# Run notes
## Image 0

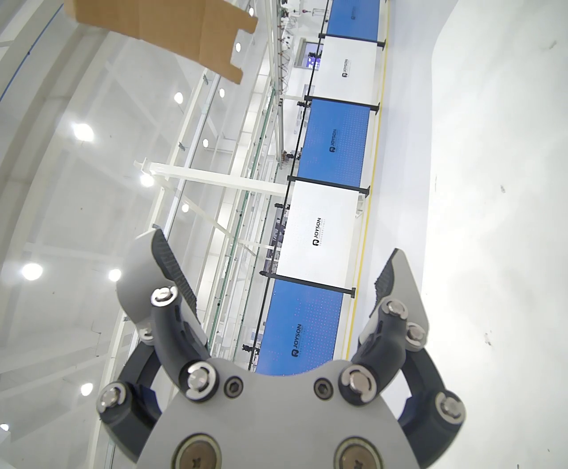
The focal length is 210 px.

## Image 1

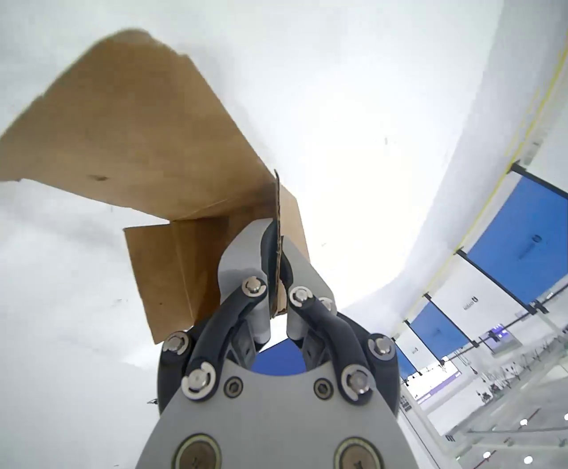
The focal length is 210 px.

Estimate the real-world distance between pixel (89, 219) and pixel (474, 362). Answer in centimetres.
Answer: 799
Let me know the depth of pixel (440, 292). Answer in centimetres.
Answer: 365
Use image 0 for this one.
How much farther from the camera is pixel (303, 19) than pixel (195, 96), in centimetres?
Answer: 116
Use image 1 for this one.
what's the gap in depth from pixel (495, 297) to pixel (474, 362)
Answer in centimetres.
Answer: 237
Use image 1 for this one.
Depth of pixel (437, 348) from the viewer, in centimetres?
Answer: 410
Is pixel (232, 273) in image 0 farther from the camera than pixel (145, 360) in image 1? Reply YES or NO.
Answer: YES
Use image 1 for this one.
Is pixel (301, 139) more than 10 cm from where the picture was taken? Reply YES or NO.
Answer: YES
